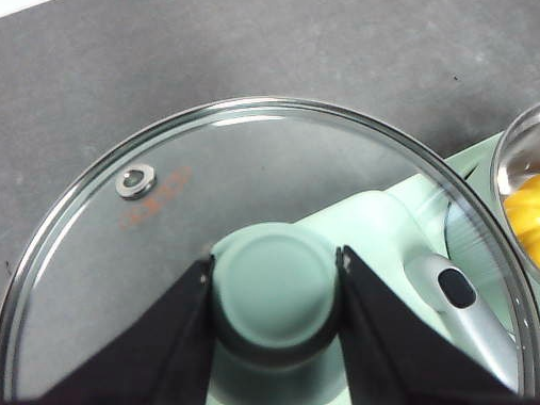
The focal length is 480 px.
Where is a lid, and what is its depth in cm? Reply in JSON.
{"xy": [248, 201], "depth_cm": 17.0}
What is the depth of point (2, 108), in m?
0.478
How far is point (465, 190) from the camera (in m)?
0.168
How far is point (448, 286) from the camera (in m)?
0.284
